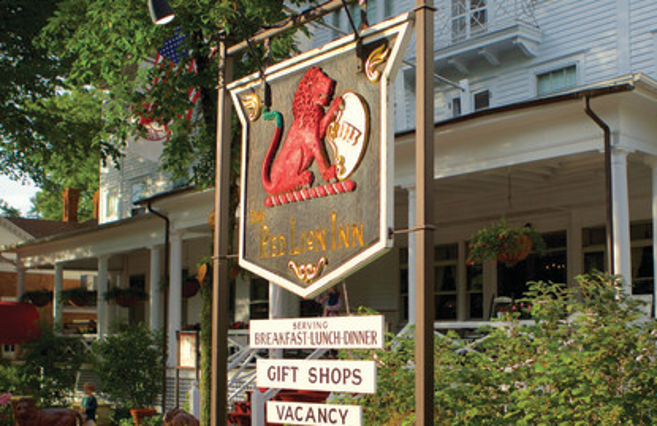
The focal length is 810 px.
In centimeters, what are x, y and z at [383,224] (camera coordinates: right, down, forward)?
(36, 7, 524)

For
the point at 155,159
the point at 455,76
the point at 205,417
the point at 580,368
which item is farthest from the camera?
the point at 155,159

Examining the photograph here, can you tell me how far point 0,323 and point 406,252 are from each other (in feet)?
40.7

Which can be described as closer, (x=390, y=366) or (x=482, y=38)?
(x=390, y=366)

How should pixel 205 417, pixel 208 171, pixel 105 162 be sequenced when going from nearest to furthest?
pixel 205 417 → pixel 208 171 → pixel 105 162

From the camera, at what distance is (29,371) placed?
21365 mm

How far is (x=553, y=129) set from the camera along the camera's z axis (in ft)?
41.9

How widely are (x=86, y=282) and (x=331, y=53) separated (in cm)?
3636

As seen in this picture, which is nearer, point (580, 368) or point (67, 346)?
point (580, 368)

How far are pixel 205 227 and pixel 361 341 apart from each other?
52.6 ft

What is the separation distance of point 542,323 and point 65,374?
60.6ft

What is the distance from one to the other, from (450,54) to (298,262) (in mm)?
13475

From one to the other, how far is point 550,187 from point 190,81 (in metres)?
9.29

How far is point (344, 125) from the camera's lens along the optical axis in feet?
18.8

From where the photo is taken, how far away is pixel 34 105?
58.5 ft

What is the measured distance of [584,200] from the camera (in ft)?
54.6

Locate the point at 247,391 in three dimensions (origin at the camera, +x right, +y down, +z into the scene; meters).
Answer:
(-1.51, 3.39, 15.33)

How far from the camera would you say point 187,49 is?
10.4m

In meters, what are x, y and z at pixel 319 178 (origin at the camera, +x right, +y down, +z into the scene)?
(-0.06, -0.24, 5.90)

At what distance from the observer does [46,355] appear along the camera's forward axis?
22.0 m

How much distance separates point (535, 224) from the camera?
17509 mm

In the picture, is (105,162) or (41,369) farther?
(41,369)

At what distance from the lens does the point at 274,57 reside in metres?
11.1
